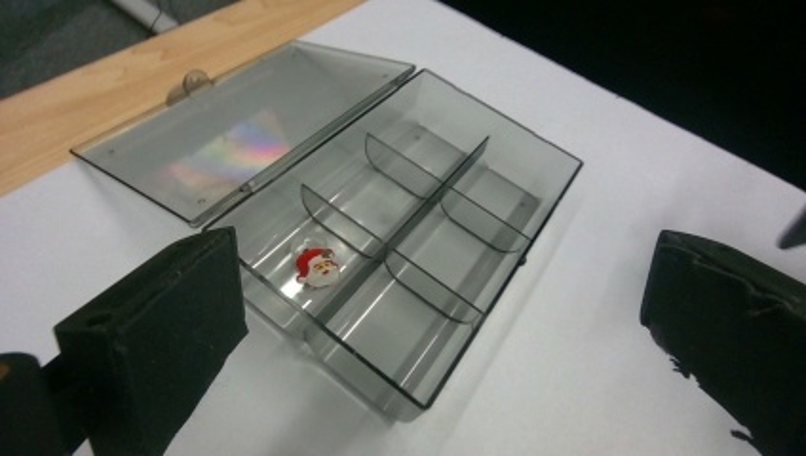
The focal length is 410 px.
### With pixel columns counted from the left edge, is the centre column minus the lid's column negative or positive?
positive

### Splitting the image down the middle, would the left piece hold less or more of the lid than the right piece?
more

